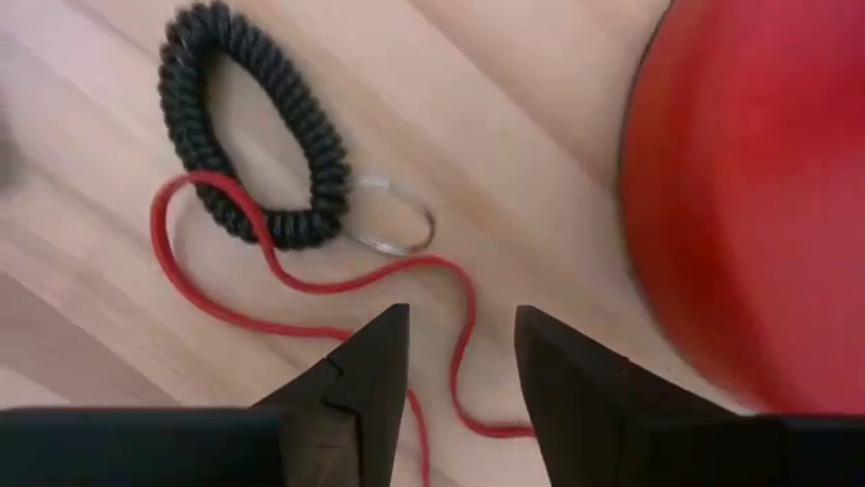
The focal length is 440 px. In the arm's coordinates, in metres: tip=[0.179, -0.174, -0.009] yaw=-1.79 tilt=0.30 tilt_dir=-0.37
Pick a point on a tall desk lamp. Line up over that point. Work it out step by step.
Tall desk lamp: at (757, 190)
Where the gripper would land: (469, 318)
Gap right in the picture ≈ 0.057 m
Gap up in the picture ≈ 0.031 m
Picture right, in the arm's axes = (cos(yaw), sin(yaw)) = (cos(-1.79), sin(-1.79)) = (-0.217, -0.976)
Picture up, in the arm's axes = (-sin(yaw), cos(yaw)) = (0.976, -0.217)
Move = gap right · picture right + gap up · picture up = 0.057 · (-0.217, -0.976) + 0.031 · (0.976, -0.217) = (0.018, -0.062) m
New position = tip + move = (0.179, -0.174) + (0.018, -0.062) = (0.197, -0.236) m
Length of the move = √(0.018² + (-0.062)²) = 0.065 m
Lined up already (within 0.02 m)? 0.065 ≥ 0.02, so no
